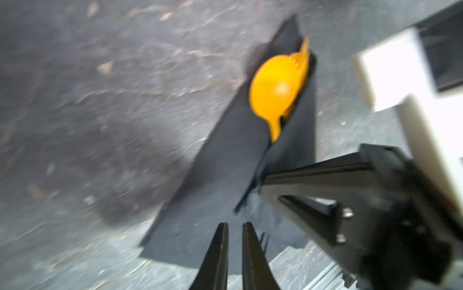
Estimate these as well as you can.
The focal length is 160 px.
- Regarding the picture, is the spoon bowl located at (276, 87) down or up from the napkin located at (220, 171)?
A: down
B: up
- B: up
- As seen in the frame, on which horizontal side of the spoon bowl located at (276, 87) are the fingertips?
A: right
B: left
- B: left
